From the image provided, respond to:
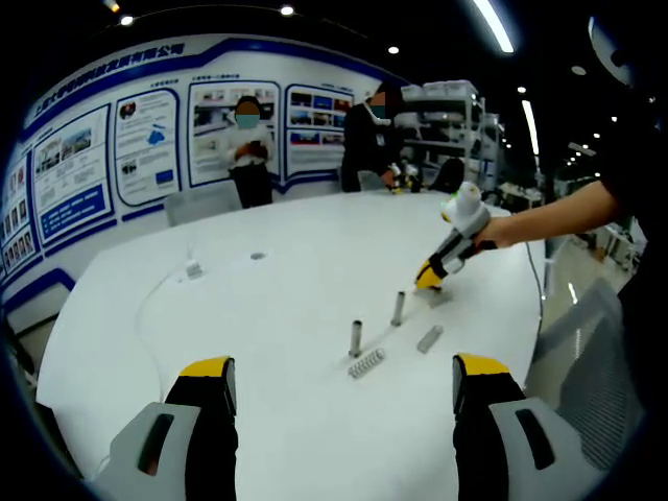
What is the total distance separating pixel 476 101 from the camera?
1700mm

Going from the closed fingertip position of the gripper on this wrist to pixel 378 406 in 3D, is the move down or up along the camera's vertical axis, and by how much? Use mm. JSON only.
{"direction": "down", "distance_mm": 110}

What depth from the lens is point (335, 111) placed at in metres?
2.242

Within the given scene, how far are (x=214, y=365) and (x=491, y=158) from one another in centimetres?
356.1

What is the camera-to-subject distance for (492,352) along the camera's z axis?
254 millimetres

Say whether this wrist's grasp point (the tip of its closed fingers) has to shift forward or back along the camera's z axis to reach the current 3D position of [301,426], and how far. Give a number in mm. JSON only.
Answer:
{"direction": "forward", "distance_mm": 64}

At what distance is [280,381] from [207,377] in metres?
0.186

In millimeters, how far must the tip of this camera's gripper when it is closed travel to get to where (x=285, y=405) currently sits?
154

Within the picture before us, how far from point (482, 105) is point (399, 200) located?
6.662 feet

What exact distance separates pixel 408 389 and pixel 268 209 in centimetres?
97.0

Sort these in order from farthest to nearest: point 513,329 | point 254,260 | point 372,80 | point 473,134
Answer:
point 372,80 → point 473,134 → point 254,260 → point 513,329

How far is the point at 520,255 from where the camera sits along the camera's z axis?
0.567 m

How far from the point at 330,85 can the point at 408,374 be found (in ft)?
9.257

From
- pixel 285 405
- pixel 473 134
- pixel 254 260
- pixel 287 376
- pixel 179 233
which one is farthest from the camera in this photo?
pixel 473 134

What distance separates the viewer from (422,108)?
2.249 meters

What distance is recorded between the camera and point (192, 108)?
1.320 metres

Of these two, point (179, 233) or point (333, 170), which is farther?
point (333, 170)

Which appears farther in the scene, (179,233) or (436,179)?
(436,179)

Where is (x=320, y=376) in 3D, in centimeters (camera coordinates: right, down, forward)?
(-2.4, 14.8, 24.3)

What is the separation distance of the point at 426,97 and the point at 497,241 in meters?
2.502

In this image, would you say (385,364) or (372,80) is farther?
(372,80)

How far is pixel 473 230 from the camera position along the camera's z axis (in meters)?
0.305

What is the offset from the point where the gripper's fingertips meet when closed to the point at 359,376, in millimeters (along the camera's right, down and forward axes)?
(20, 90, 128)

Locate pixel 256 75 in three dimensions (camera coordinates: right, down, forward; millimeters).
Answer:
(-833, -1785, 1534)

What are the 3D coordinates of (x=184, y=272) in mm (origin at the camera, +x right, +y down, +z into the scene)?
(-386, 42, 449)

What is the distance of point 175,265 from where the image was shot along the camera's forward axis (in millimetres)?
479

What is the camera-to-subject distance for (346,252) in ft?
1.860
